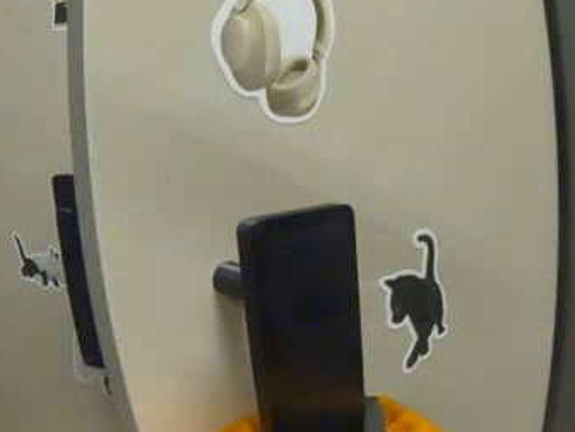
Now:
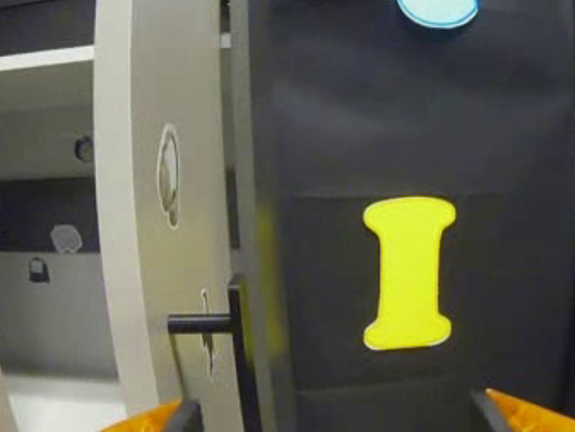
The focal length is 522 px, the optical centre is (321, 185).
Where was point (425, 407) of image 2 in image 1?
out of view
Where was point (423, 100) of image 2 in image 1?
out of view
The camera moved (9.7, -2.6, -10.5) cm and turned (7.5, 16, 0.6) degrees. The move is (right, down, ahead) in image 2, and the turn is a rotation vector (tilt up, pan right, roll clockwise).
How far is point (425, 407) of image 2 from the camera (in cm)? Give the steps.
Match in image 1: out of view, so can't triangulate
Depth by eye ≈ 79.3 cm
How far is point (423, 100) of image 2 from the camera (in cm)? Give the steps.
Match in image 1: out of view, so can't triangulate
Depth by eye ≈ 76.7 cm
